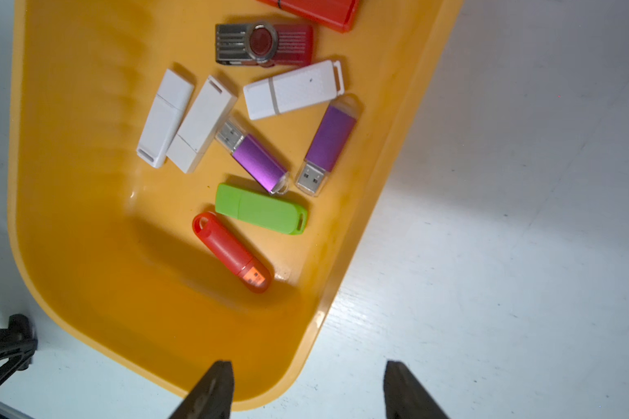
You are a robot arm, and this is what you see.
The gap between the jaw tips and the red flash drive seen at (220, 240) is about 0.107 meters.
